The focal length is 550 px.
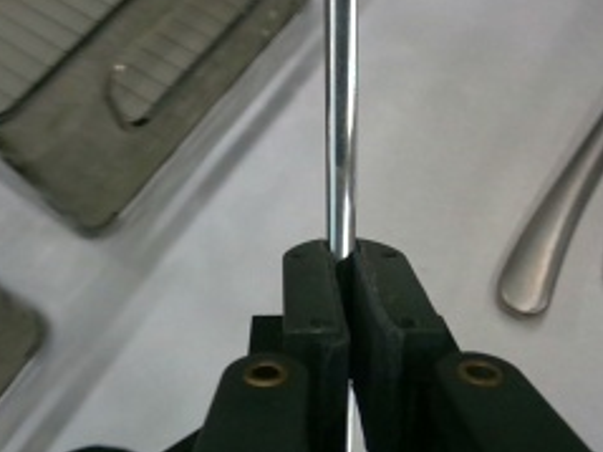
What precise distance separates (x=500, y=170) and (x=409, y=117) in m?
0.04

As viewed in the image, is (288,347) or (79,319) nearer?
(288,347)

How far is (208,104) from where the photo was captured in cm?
21.9

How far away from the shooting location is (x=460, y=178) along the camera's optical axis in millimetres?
213

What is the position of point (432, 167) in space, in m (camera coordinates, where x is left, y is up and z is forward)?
(-0.051, 0.023, 0.215)

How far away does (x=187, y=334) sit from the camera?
0.19m

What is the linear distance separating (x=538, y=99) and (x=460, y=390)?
19.3 cm

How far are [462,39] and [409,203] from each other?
0.09 metres

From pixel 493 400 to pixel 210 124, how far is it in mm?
181

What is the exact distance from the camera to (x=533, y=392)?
0.07 metres

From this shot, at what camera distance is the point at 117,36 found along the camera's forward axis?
15.3 centimetres

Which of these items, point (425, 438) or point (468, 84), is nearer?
point (425, 438)

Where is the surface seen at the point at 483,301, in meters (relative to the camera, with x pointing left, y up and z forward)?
(-0.064, -0.027, 0.192)

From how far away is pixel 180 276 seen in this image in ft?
0.65

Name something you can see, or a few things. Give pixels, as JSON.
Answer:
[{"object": "thin shiny metal rod", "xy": [339, 97]}]

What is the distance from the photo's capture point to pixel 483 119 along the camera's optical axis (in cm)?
22.4

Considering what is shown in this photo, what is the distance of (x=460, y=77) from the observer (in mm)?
233

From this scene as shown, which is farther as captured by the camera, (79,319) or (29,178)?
(79,319)
